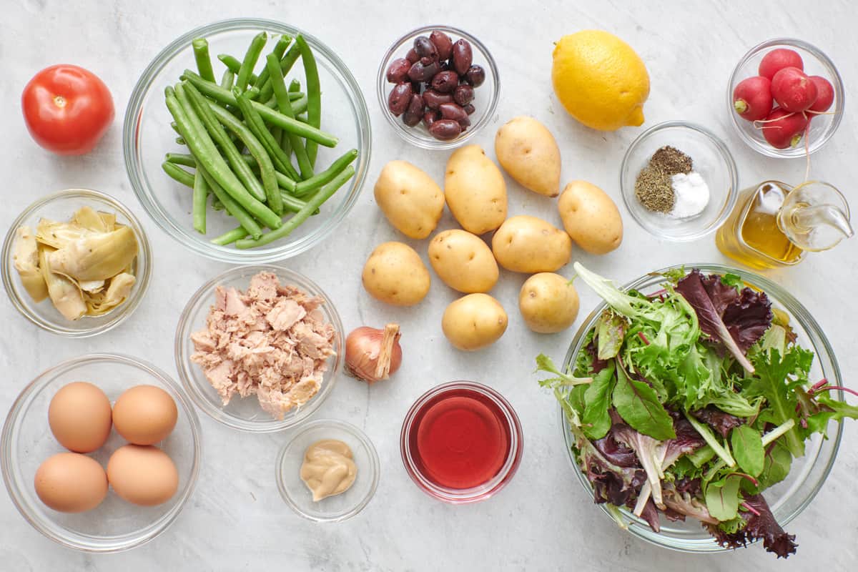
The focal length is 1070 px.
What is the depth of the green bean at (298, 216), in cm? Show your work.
Opposite edges: (238, 248), (354, 169)
Real span ≈ 12.3 cm
Apparent span = √((354 - 238)² + (248 - 169)²) = 140 px
Depth = focal length × real span / apparent span = 1070 × 12.3 / 140 = 94.0 cm
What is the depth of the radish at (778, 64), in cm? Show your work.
Opposite edges: (758, 70), (801, 58)
Real span ≈ 4.2 cm
Apparent span = √((801 - 758)² + (70 - 58)²) = 45 px
Depth = focal length × real span / apparent span = 1070 × 4.2 / 45 = 99.9 cm
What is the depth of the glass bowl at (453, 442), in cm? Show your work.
Opposite edges: (399, 442), (523, 442)
Real span ≈ 11.1 cm
Apparent span = 523 - 399 = 124 px
Depth = focal length × real span / apparent span = 1070 × 11.1 / 124 = 95.8 cm
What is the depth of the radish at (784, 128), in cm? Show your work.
Opposite edges: (761, 127), (807, 127)
Real span ≈ 4.3 cm
Apparent span = 807 - 761 = 46 px
Depth = focal length × real span / apparent span = 1070 × 4.3 / 46 = 100.0 cm
